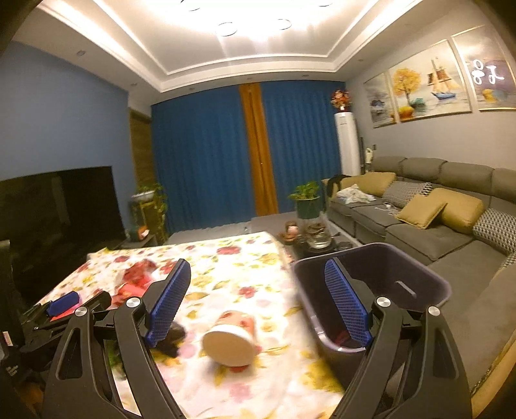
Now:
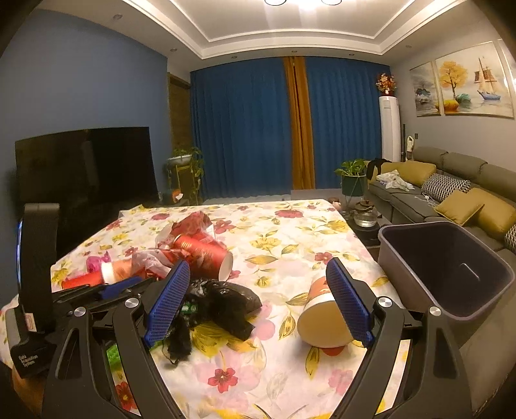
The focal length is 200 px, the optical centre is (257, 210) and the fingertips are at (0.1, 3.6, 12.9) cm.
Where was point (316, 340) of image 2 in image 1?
[223, 360]
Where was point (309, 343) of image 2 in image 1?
[219, 362]
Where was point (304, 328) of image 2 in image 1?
[210, 351]
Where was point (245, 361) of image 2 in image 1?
[173, 373]
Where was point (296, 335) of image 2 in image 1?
[211, 356]
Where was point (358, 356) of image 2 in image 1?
[258, 375]
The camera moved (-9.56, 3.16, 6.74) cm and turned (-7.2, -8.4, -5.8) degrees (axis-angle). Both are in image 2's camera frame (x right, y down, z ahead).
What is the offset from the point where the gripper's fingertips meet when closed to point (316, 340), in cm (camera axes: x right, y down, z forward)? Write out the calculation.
In image 1: (223, 360)
Lens distortion: too large to triangulate
Depth by eye ≈ 16.5 cm
Right of the camera ≈ 6.0 cm
Down from the camera ≈ 13.2 cm
Offset = (right, down, depth) - fingertips = (6.0, 13.2, 16.5) - (0.1, 3.6, 12.9) = (5.9, 9.6, 3.6) cm
Between the fingers? no
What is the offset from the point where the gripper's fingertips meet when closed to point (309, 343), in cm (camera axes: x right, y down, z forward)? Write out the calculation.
In image 1: (219, 362)
Lens distortion: too large to triangulate
Depth by eye ≈ 17.1 cm
Right of the camera ≈ 5.5 cm
Down from the camera ≈ 14.0 cm
Offset = (right, down, depth) - fingertips = (5.5, 14.0, 17.1) - (0.1, 3.6, 12.9) = (5.4, 10.4, 4.2) cm
Between the fingers? no
